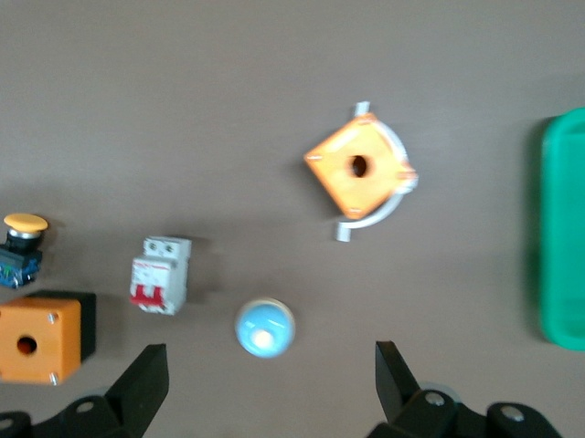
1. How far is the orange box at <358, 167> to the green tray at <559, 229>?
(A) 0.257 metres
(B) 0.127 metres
(A)
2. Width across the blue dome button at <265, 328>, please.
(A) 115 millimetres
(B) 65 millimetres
(B)
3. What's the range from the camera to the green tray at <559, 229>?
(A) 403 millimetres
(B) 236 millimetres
(A)
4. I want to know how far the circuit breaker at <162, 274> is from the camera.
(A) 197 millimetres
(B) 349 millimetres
(B)
